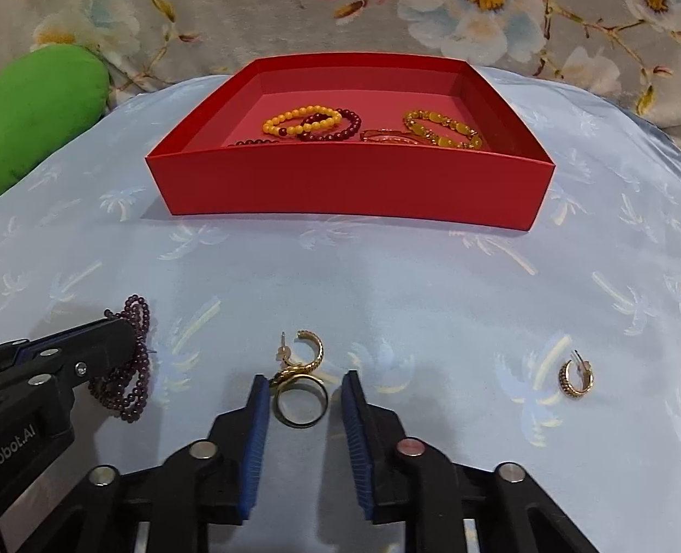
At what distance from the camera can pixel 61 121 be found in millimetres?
356

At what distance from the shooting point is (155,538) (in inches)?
1.59

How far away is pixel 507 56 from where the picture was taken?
1.290ft

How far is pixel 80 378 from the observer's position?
3.34 inches

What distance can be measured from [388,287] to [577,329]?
0.326ft

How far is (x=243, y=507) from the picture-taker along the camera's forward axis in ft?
0.194

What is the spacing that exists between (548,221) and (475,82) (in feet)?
0.583

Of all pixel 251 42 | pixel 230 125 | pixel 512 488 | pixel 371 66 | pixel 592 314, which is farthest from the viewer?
pixel 251 42

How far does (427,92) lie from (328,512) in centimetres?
39.4

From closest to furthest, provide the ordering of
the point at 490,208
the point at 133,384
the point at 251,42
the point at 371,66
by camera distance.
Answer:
1. the point at 133,384
2. the point at 490,208
3. the point at 371,66
4. the point at 251,42

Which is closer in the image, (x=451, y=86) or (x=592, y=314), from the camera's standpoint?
(x=592, y=314)

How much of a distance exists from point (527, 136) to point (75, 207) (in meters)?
0.358

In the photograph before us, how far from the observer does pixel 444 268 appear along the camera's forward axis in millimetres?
164

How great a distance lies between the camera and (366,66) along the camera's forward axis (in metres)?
0.324

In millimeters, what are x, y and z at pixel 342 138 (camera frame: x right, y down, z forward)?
(4, -114, 263)

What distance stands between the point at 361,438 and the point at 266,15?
0.541m

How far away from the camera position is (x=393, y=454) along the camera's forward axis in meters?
0.074

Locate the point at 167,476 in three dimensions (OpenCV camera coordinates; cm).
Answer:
(-3.7, 4.4, 5.8)

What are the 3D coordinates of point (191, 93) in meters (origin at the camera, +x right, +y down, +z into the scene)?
(-0.191, -0.252, 0.376)

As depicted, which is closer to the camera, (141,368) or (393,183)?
(141,368)

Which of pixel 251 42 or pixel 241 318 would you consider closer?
pixel 241 318

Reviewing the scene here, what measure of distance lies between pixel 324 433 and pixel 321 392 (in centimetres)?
1.6

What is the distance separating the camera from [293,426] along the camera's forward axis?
0.114 meters
